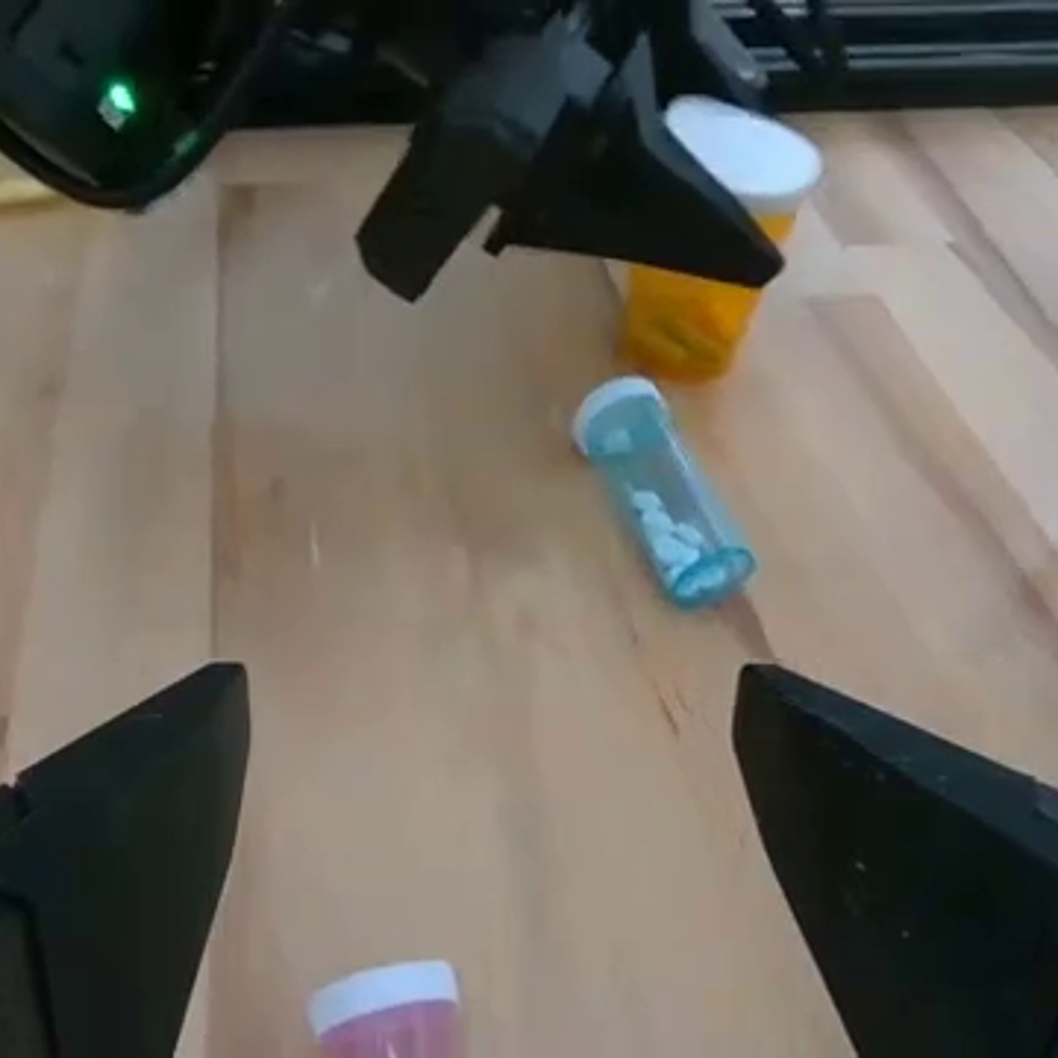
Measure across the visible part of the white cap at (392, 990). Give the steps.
Physical span ≈ 2.5 cm
Edges: (310, 1011), (453, 976)
Apparent span = √((453 − 310)² + (1011 − 976)²) = 147 px
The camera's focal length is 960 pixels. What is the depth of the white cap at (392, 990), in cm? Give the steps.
Distance from the camera = focal length × physical span ÷ apparent span = 960 × 2.5 ÷ 147 = 16.3 cm
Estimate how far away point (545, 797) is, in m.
0.212
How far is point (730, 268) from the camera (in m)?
0.253
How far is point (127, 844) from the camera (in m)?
0.073
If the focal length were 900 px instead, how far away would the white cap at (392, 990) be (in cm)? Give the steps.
Distance from the camera = focal length × physical span ÷ apparent span = 900 × 2.5 ÷ 147 = 15.3 cm
